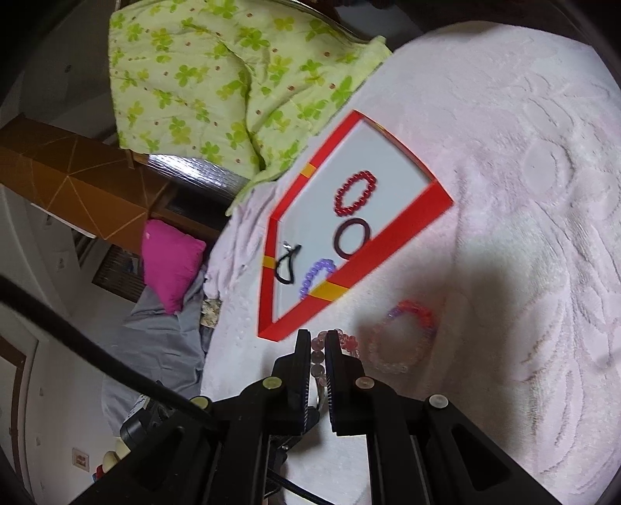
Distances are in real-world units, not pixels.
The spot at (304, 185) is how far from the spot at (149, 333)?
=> ~93.8 cm
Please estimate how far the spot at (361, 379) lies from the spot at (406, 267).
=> ~12.1 cm
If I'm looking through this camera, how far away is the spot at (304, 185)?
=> ~41.7 cm
